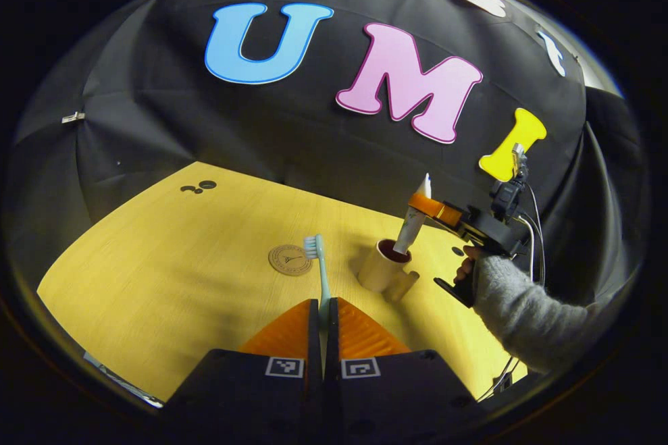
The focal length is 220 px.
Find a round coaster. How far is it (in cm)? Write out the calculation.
Location: (289, 261)
Edges: (269, 259), (310, 259)
Apparent size = 310 − 269 = 41 px
Physical size ≈ 8.3 cm
Depth = focal length × physical size / apparent size = 220 × 8.3 / 41 = 44.5 cm
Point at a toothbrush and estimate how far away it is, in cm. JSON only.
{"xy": [316, 243], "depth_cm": 16.7}
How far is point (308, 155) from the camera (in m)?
0.60
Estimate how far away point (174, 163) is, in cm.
60.8
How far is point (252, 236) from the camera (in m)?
0.44
